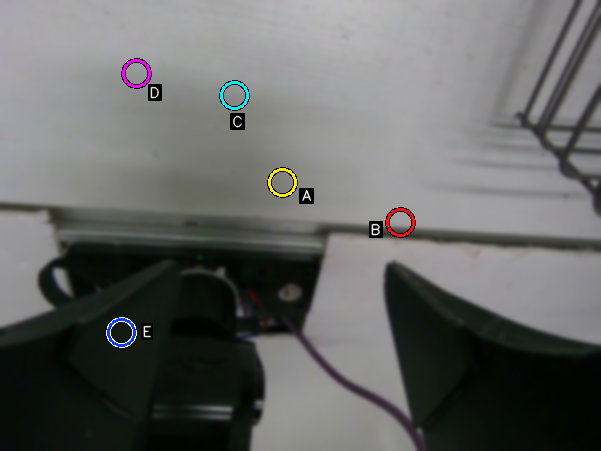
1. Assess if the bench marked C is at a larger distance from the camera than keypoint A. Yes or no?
no
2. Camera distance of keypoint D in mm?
215 millimeters
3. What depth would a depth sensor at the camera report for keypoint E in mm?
101 millimeters
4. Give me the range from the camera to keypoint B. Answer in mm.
304 millimeters
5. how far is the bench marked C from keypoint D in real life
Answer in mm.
58 millimeters
